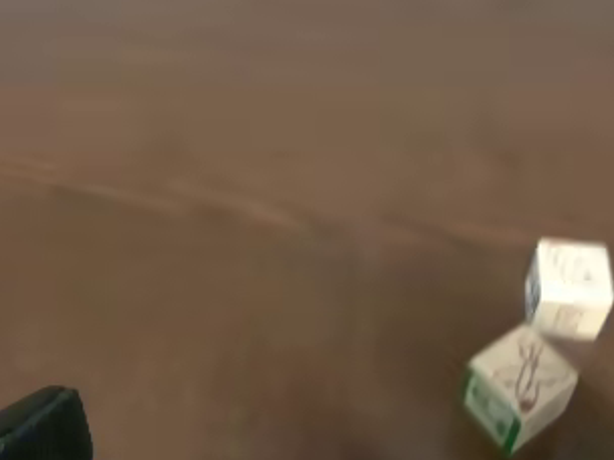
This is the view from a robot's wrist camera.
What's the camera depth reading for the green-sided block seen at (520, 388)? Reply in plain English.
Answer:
That's 9.2 in.
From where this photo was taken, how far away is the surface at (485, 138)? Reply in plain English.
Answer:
I'd estimate 14.6 in.
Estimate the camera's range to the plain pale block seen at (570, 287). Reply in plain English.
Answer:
I'd say 10.4 in.
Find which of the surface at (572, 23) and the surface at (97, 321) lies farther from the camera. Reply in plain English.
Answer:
Farther: the surface at (572, 23)
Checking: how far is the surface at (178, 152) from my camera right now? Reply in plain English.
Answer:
It's 14.7 in away.
